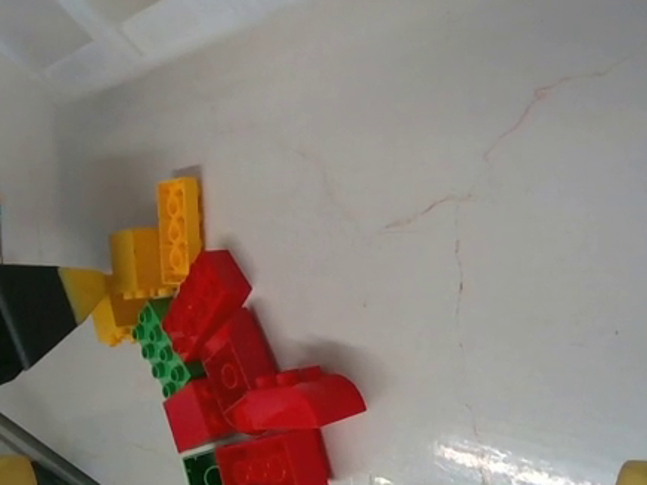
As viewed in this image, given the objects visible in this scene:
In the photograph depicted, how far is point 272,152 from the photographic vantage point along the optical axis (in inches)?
12.09

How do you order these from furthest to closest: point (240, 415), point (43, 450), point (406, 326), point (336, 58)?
point (43, 450), point (240, 415), point (336, 58), point (406, 326)

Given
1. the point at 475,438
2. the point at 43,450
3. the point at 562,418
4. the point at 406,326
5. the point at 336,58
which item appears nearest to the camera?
the point at 562,418

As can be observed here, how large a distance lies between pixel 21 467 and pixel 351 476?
0.21 meters

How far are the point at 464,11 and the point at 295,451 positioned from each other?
0.20 m

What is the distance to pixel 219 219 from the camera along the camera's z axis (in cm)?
34.3

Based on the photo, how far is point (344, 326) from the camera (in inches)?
10.80

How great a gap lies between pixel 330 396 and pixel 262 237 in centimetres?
9.9

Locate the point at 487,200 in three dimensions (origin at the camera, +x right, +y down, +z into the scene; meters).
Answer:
(0.061, -0.016, 0.221)

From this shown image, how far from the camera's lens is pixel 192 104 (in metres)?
0.36

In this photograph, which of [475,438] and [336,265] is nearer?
[475,438]

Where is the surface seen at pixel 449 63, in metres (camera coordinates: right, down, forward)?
(0.049, -0.069, 0.231)

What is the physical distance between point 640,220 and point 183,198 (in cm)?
24.9

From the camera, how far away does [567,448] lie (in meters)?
0.20

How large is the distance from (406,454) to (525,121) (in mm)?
145

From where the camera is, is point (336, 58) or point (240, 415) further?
point (240, 415)

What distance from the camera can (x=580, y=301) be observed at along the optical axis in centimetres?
19.7

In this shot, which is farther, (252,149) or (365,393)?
(252,149)

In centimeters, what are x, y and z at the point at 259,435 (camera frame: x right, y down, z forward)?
(-3.5, 10.4, 31.0)

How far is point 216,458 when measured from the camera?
0.32 meters

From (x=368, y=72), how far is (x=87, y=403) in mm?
386

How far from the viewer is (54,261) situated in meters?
0.53

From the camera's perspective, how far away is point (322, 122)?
28.2 centimetres
